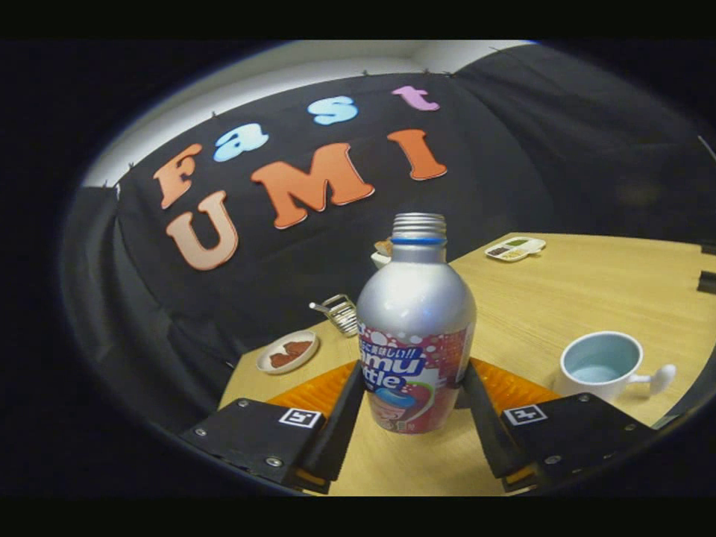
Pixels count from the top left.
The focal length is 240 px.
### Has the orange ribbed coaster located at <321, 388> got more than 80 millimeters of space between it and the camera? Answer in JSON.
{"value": true}

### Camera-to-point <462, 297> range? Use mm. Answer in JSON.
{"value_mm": 105}

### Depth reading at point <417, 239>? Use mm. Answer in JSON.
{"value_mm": 110}

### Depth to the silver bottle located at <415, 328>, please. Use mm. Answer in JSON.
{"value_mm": 99}

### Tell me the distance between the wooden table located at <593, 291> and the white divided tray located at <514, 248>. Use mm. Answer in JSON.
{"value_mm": 291}

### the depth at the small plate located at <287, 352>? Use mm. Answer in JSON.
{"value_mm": 602}

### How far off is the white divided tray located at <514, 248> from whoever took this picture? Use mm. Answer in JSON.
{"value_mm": 519}

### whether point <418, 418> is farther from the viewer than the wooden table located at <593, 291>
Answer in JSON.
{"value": false}

